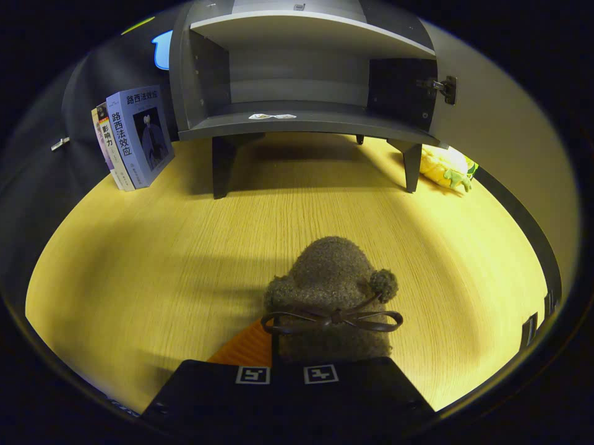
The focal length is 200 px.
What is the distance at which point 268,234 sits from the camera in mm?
231

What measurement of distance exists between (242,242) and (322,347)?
0.16 m

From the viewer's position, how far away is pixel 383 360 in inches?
2.58

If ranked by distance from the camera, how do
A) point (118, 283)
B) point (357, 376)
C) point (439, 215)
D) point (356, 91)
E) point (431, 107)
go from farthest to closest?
point (356, 91) > point (439, 215) > point (431, 107) > point (118, 283) > point (357, 376)

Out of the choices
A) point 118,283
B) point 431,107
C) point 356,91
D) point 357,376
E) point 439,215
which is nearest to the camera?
point 357,376

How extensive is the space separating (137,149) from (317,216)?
36.0 cm

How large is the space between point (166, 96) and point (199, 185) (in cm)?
41.3

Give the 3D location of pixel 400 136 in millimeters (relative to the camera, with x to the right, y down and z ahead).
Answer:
(137, -131, 219)

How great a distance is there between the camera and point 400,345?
128 millimetres

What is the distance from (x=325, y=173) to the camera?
0.35 meters

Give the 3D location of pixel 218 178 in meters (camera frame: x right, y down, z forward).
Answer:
(-0.114, -0.074, 0.274)

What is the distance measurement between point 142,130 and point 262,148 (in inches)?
11.17

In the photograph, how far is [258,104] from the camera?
33.2cm

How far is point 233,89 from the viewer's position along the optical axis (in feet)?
1.21

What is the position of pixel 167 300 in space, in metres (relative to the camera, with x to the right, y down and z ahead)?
(-0.126, 0.086, 0.154)

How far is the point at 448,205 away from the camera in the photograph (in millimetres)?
300

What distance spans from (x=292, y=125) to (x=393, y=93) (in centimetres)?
29.5

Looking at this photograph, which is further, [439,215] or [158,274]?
[439,215]

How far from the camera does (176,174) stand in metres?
0.36

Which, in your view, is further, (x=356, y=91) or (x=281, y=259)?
(x=356, y=91)

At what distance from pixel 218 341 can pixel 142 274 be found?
0.13 metres

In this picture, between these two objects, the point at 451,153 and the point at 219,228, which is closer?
the point at 219,228

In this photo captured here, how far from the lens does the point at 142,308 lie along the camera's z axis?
14.0cm
